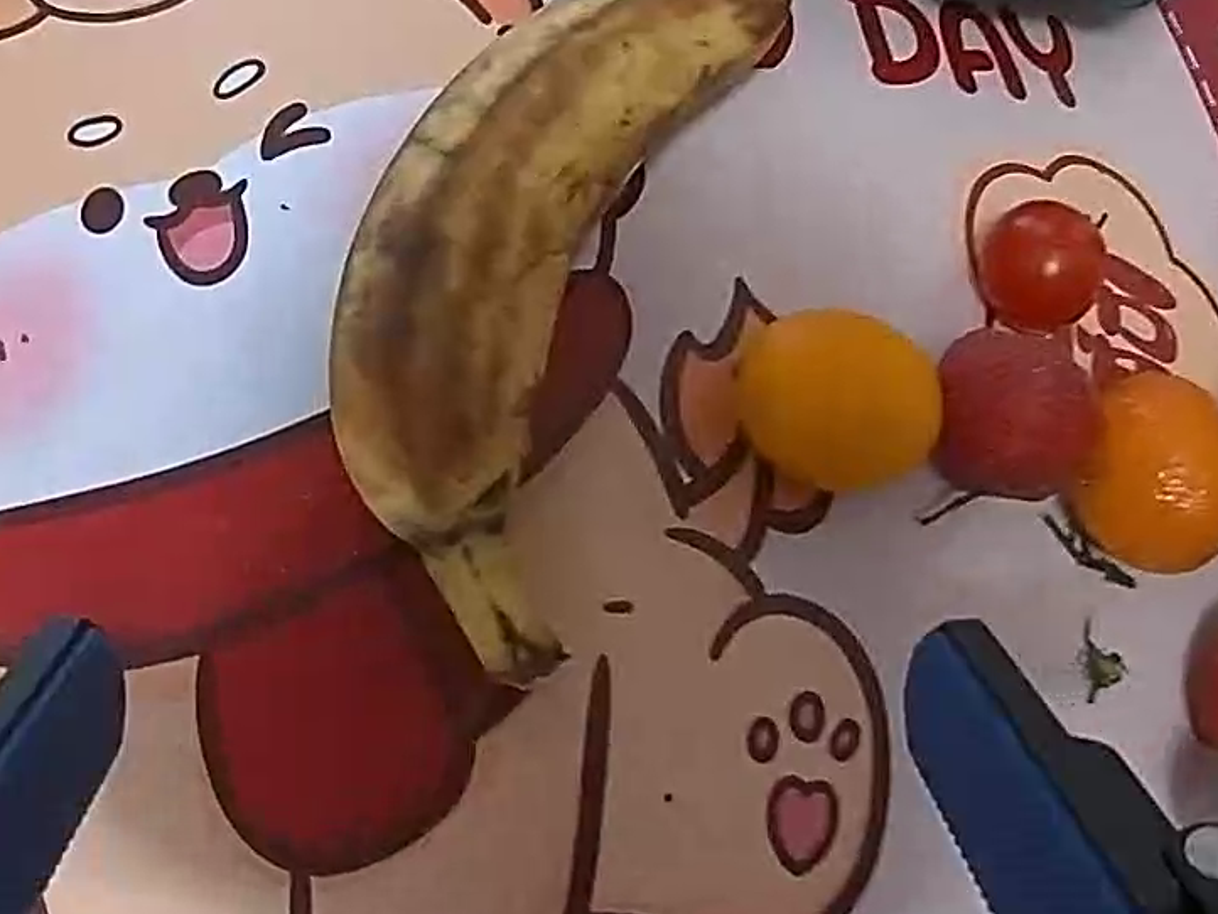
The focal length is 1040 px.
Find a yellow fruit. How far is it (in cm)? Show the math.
Location: (830, 388)
Endpoints: (838, 311), (838, 491)
Span in the image = 491 - 311 = 180 px
Physical span: about 3.0 cm
Depth = focal length * physical span / span in the image = 1040 * 3.0 / 180 = 17.3 cm
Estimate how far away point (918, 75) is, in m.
0.23
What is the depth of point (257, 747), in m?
0.15
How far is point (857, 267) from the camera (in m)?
0.20
